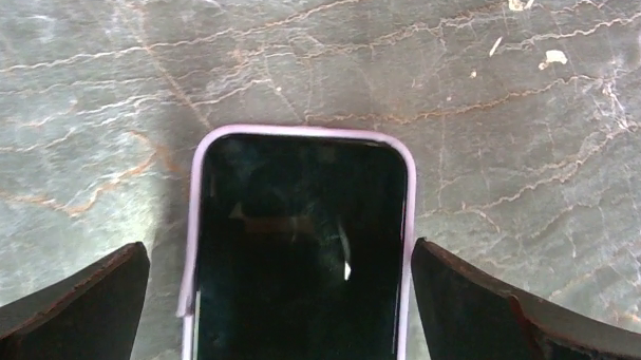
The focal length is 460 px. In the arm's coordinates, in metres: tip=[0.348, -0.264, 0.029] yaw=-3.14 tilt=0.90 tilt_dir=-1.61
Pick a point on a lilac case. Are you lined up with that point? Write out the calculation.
Lilac case: at (297, 292)
Where the gripper would land if lowered straight down: (279, 254)
Offset right in the image ≈ 0.006 m
Offset up in the image ≈ -0.014 m
Image right, in the arm's axes = (cos(yaw), sin(yaw)) = (cos(-3.14), sin(-3.14)) = (-1.000, -0.002)
Image up, in the arm's axes = (-sin(yaw), cos(yaw)) = (0.002, -1.000)
Move = offset right × image right + offset up × image up = 0.006 × (-1.000, -0.002) + (-0.014) × (0.002, -1.000) = (-0.006, 0.014) m
Target = tip + move = (0.348, -0.264) + (-0.006, 0.014) = (0.342, -0.250) m
Distance to move = √((-0.006)² + 0.014²) = 0.015 m
Lined up (within 0.02 m)? 0.015 < 0.02, so yes
